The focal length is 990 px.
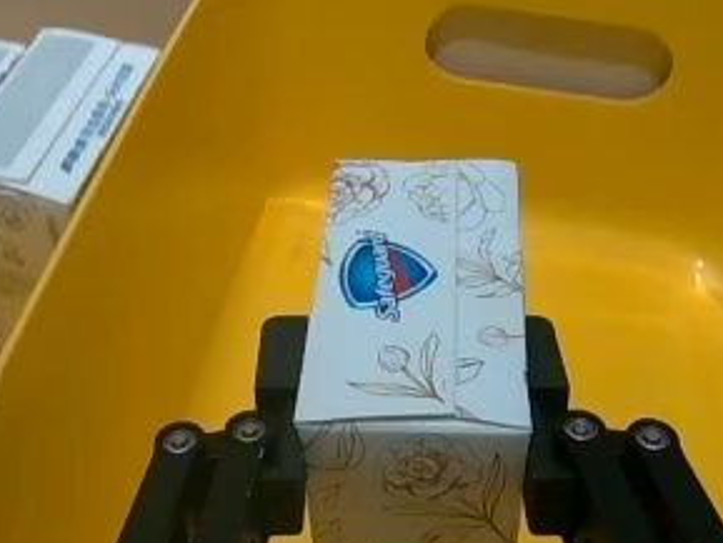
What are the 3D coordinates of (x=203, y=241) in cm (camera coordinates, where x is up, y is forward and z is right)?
(0.9, 28.9, -4.6)

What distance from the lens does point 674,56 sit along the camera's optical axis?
0.313m

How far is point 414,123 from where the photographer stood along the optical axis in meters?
0.346

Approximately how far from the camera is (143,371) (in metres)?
0.250

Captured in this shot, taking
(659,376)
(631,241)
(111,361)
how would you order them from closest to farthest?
(111,361) → (659,376) → (631,241)

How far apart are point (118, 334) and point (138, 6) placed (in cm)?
15.4

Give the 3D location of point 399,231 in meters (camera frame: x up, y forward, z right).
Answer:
(0.007, 0.168, 0.006)

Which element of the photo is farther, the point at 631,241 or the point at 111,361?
the point at 631,241

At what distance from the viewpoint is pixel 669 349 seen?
337 millimetres

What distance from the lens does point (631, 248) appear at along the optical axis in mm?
361

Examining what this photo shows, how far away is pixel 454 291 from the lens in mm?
162

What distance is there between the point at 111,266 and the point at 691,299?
217mm

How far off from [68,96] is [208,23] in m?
0.045

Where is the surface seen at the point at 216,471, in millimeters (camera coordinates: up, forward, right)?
(-29, 148, -21)

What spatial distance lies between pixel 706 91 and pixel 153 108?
0.612 ft

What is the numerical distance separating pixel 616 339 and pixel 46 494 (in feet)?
0.678

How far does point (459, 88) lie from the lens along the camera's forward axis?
0.333m

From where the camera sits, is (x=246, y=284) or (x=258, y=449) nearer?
(x=258, y=449)

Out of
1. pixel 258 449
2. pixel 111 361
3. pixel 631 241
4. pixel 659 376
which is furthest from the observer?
pixel 631 241

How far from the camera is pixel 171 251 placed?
0.260m

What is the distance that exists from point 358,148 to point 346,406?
0.215 meters

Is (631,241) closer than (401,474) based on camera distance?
No

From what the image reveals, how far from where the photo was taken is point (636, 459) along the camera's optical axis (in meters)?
0.149
